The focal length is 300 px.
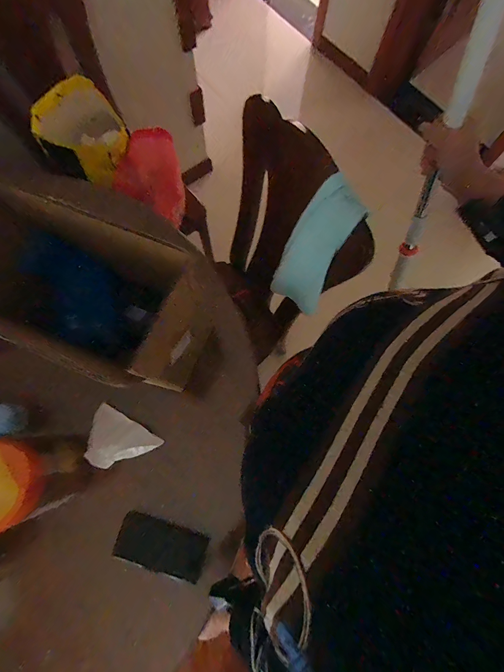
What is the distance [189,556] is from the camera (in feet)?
1.870

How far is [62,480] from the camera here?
0.526 meters

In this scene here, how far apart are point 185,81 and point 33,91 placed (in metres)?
0.691

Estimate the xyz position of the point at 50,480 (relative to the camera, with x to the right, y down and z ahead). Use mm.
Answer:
(-346, 248, 511)

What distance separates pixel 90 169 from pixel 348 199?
82.2cm

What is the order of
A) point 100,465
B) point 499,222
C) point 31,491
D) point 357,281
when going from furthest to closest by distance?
1. point 357,281
2. point 100,465
3. point 31,491
4. point 499,222

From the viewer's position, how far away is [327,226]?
0.575 m

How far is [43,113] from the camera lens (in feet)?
2.832

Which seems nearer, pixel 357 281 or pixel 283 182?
pixel 283 182

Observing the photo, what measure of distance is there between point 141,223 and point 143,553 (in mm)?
949

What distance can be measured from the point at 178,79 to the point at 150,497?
1.714 meters

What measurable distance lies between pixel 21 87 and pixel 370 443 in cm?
138.5

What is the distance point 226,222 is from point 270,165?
1492mm

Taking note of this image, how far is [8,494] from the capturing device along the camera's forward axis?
1.418ft

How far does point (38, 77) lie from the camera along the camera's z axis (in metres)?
0.932

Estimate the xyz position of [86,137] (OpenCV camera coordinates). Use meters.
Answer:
(-0.499, -0.600, 0.899)

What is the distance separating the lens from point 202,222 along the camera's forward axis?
4.126 feet

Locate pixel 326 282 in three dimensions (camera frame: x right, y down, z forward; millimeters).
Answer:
(172, -124, 691)

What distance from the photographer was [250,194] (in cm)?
80.2

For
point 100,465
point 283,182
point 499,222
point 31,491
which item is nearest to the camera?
point 499,222

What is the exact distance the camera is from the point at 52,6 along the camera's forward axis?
2.773 feet

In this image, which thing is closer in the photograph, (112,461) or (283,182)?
(112,461)

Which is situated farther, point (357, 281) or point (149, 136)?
point (149, 136)
